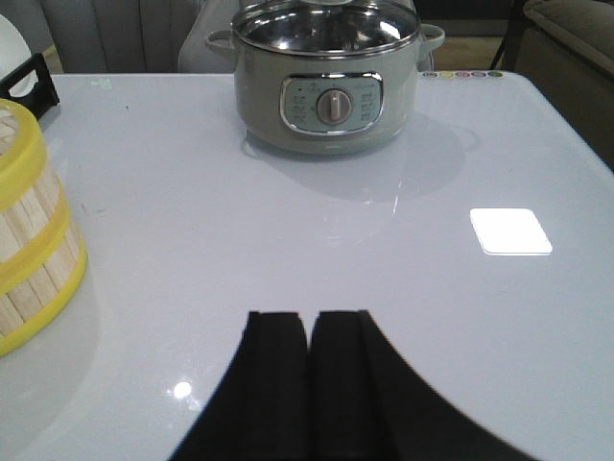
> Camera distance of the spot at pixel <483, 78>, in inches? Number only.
31.9
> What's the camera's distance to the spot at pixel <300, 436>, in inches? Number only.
3.0
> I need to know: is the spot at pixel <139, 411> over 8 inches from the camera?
yes
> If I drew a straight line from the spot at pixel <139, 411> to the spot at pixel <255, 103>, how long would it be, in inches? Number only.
14.7
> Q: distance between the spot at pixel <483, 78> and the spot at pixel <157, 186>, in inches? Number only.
22.6
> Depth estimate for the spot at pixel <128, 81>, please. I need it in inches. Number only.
32.1
